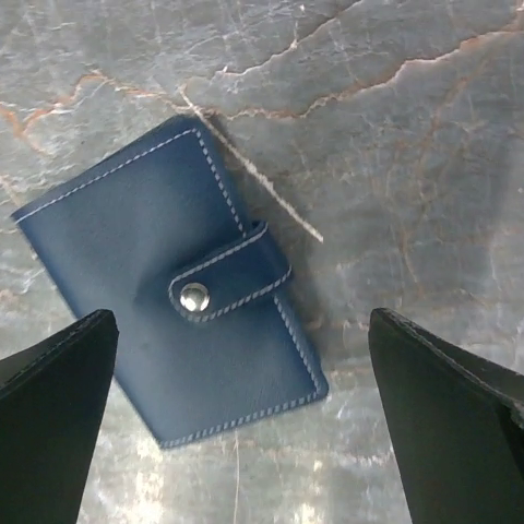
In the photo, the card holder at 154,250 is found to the left of the gripper.
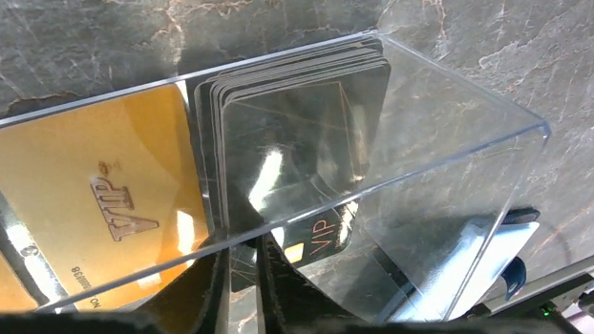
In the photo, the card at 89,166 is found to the left of the gripper.
